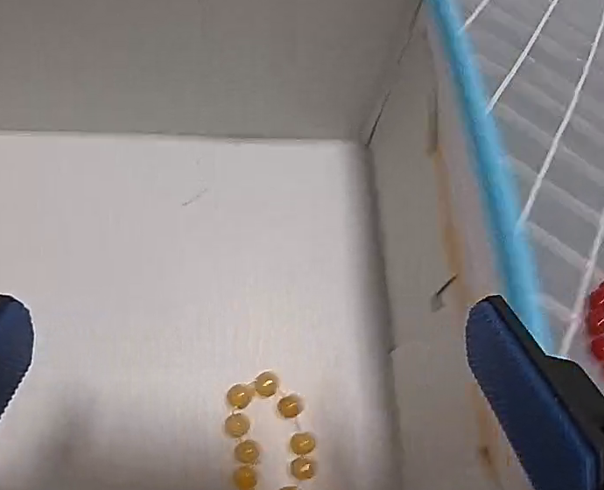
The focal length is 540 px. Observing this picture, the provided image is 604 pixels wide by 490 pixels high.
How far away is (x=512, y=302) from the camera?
13.4 centimetres

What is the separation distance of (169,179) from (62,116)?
0.215ft

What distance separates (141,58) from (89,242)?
9.0 cm

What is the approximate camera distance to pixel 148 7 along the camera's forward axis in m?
0.193

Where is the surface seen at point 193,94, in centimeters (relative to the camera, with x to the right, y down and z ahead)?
(-5.1, -7.0, 24.3)

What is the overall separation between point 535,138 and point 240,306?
0.703ft

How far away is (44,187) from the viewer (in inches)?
9.80

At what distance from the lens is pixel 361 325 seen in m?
0.243

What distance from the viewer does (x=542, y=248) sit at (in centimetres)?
27.7

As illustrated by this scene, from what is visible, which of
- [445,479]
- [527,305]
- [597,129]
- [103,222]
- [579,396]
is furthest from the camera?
[597,129]

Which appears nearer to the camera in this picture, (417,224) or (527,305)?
(527,305)

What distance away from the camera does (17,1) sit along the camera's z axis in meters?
0.181

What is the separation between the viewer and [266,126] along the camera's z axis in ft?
0.878

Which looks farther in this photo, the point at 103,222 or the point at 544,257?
the point at 544,257

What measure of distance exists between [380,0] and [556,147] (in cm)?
18.5

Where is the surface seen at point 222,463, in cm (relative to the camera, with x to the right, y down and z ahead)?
(-3.0, 9.1, 20.9)

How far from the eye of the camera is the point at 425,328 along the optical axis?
0.199 metres

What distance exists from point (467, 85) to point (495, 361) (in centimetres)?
9.3

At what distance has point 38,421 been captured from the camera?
203 millimetres

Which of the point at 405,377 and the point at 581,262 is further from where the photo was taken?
the point at 581,262

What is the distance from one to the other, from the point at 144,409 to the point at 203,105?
0.143m

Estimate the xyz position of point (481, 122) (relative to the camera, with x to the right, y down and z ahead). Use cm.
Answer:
(5.5, -3.5, 15.4)

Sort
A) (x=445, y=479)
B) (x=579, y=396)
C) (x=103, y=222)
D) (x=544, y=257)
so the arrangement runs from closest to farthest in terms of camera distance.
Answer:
(x=579, y=396)
(x=445, y=479)
(x=103, y=222)
(x=544, y=257)
